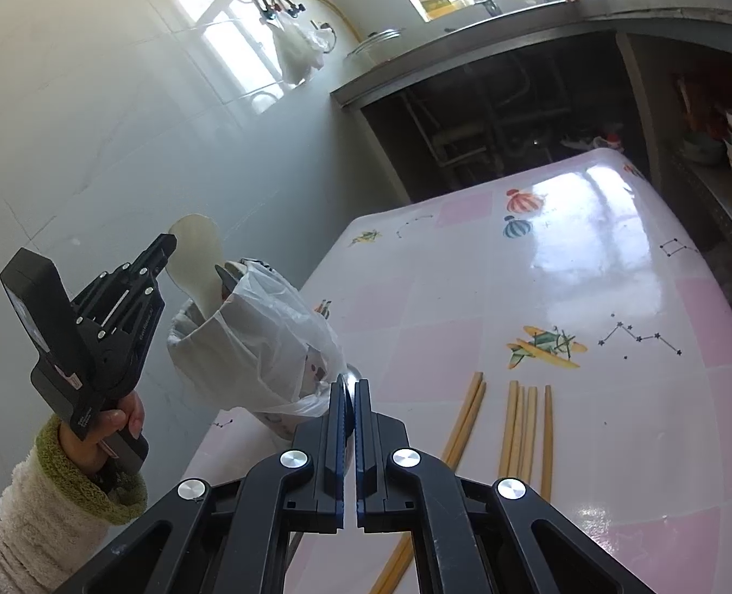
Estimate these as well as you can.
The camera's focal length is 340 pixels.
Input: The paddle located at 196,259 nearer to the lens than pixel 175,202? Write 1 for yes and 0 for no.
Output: 1
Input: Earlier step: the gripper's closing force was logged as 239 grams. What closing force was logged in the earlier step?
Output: 239 grams
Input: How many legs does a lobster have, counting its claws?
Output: A lobster has ten legs, counting its claws.
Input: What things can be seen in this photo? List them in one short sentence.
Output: There are chopsticks, a holder wrapped in a white plastic bag, a patterned table, a counter, and a hand holding a second black gripper.
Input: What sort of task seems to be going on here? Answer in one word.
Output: Tidying
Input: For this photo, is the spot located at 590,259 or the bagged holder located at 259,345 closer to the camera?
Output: Comparing the spot located at 590,259 with the bagged holder located at 259,345, the nearer to the camera is the bagged holder.
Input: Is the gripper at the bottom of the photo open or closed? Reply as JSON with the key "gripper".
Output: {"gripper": "closed"}
